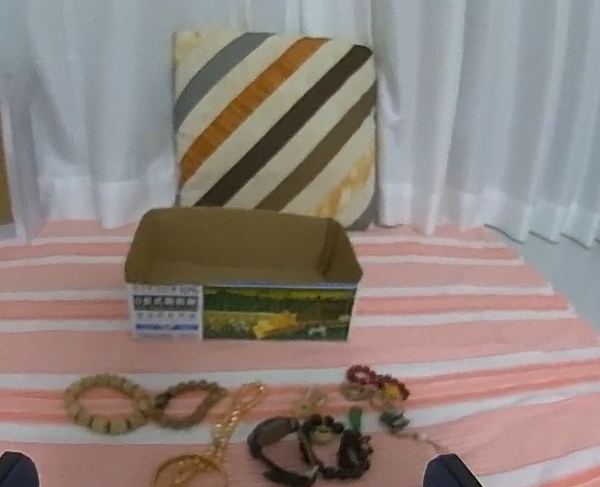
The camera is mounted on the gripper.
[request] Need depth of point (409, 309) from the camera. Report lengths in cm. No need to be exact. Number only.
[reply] 68
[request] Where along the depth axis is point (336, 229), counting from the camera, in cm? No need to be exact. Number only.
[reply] 70
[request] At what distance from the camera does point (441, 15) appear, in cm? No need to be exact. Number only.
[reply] 80
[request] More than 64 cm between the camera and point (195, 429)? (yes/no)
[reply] No.
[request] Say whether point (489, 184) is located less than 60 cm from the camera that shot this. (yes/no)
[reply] No.
